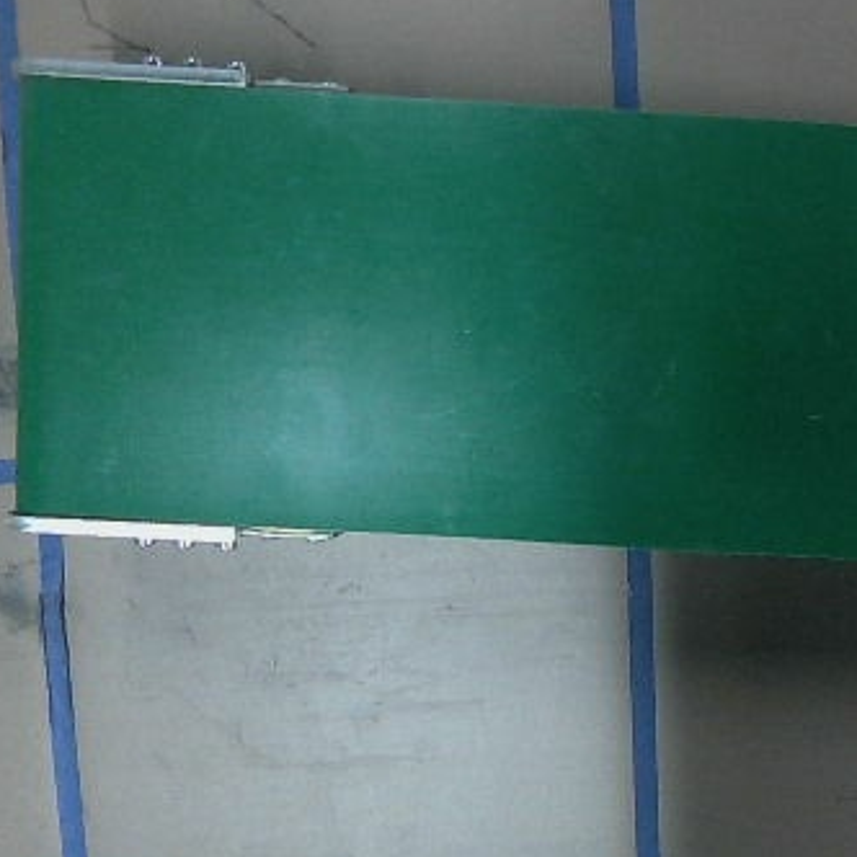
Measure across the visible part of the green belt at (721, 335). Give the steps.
Actual size ≈ 14.8 cm
Endpoints: (711, 548), (733, 120)
Size in the image = √((733 − 711)² + (548 − 120)²) = 429 px
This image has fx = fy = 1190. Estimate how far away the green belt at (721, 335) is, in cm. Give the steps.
Distance = focal length × actual size / size in the image = 1190 × 14.8 / 429 = 41.1 cm
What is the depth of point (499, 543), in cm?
49.6
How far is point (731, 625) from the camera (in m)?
0.50
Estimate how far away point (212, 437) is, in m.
0.42
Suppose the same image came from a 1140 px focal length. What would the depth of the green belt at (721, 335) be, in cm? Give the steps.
Distance = focal length × actual size / size in the image = 1140 × 14.8 / 429 = 39.3 cm
